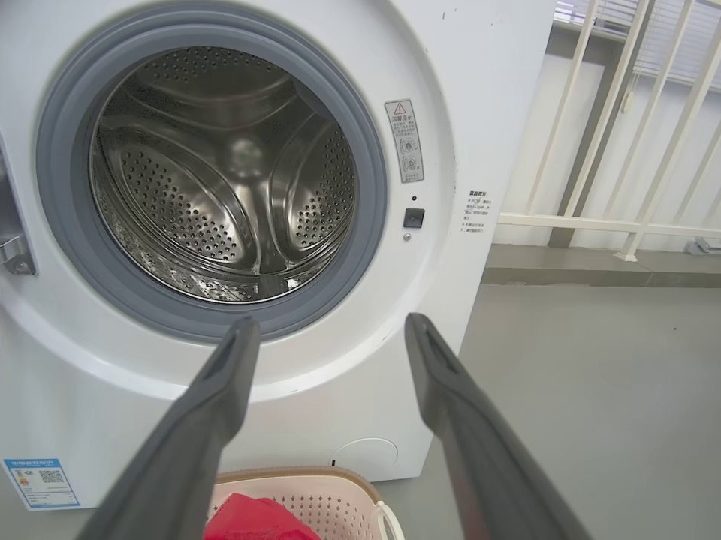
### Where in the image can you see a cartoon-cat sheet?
No cartoon-cat sheet in this image

### closer to camera: the surface at x=422, y=507 or the surface at x=625, y=310?
The surface at x=422, y=507

### Compute the norm of the vector from the surface at x=450, y=115 to the surface at x=669, y=340. In mm, please.
1264 mm

### Where in the image do you see the drum, and how far from the camera (in mm)?
x=224, y=172, 683 mm

